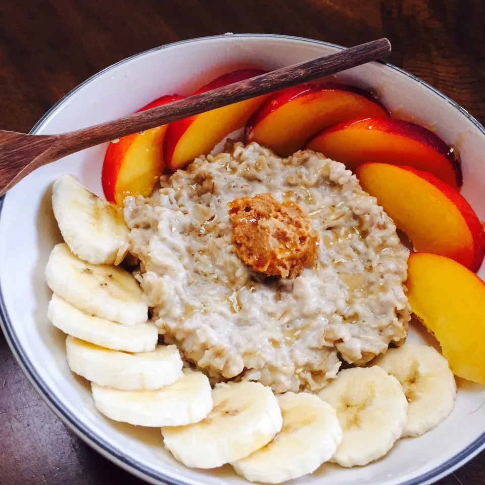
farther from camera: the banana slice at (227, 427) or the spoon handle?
The spoon handle.
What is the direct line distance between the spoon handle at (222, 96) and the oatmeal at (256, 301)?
Roughly 2.7 inches.
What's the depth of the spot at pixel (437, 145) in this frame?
Roughly 10.4 inches.
